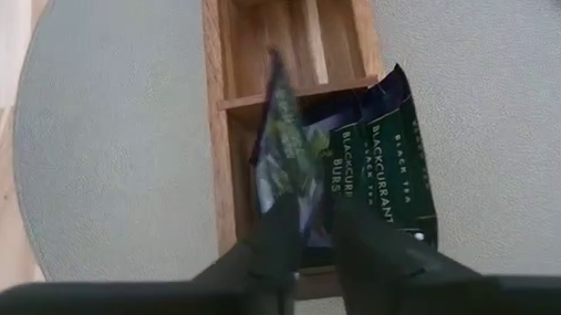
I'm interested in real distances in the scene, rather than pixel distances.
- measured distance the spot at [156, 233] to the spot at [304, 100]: 114 millimetres
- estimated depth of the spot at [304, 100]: 157 millimetres
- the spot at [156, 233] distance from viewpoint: 202 millimetres
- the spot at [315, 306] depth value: 182 millimetres
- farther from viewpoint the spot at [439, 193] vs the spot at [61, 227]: The spot at [61, 227]
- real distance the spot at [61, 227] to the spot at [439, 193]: 213 millimetres
